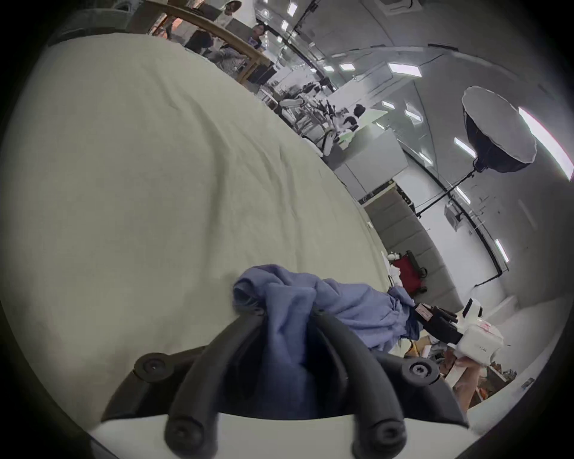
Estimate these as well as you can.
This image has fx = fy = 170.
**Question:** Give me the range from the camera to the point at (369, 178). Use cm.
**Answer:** I'd estimate 326.2 cm.

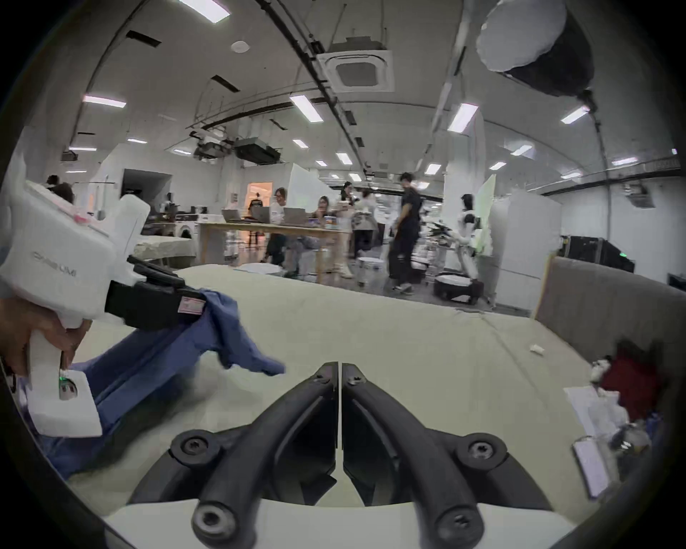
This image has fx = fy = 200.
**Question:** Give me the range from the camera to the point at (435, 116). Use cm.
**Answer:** I'd estimate 381.1 cm.

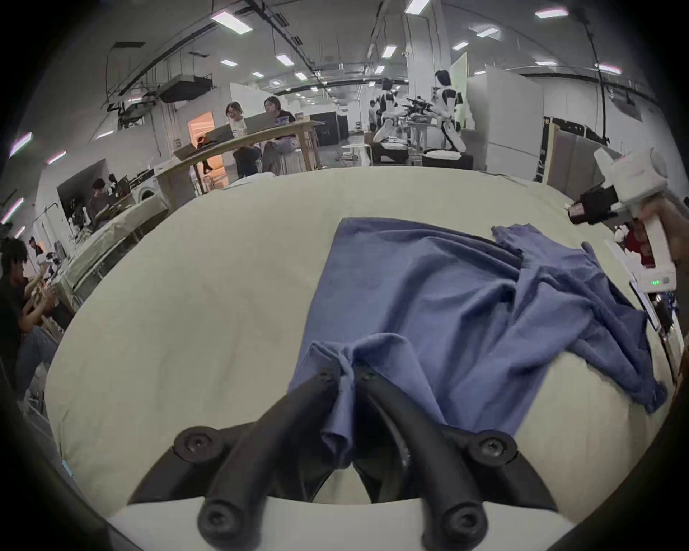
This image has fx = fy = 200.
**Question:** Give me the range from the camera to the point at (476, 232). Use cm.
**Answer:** I'd estimate 31.9 cm.

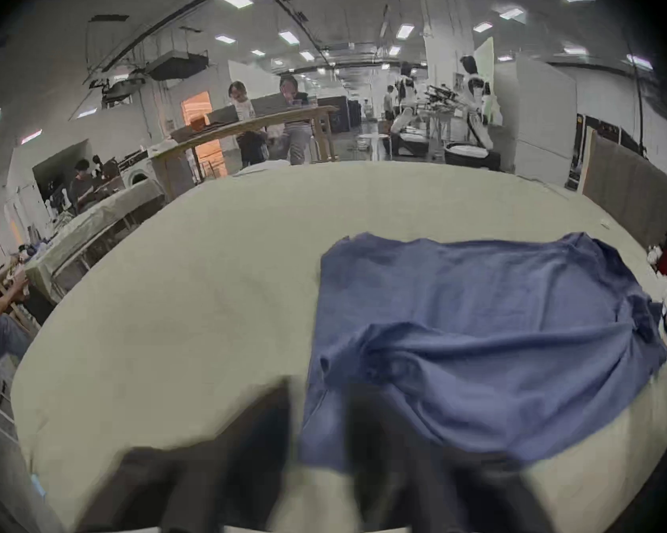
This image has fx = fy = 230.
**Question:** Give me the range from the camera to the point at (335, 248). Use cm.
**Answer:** I'd estimate 30.1 cm.

